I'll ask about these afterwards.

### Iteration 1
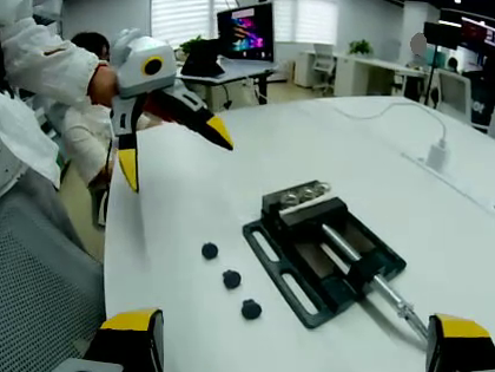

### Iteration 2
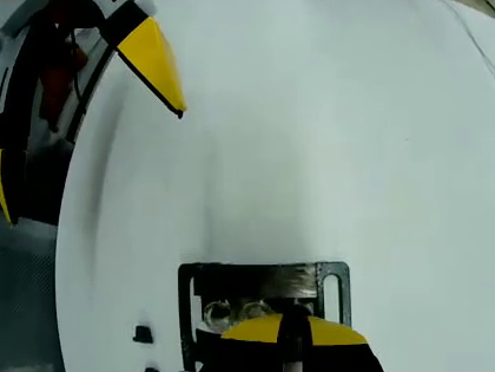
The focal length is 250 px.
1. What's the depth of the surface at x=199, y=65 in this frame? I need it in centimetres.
27.3 cm.
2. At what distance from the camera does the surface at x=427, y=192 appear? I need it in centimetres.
18.4 cm.
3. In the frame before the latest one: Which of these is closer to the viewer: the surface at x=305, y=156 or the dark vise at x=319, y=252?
The dark vise at x=319, y=252.
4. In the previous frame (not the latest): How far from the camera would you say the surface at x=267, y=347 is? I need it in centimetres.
17.8 cm.
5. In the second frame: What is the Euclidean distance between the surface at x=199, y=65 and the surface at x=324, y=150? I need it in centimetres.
18.1 cm.
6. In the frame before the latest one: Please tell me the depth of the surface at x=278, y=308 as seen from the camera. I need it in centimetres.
20.9 cm.
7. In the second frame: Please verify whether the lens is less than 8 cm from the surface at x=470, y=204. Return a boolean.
False
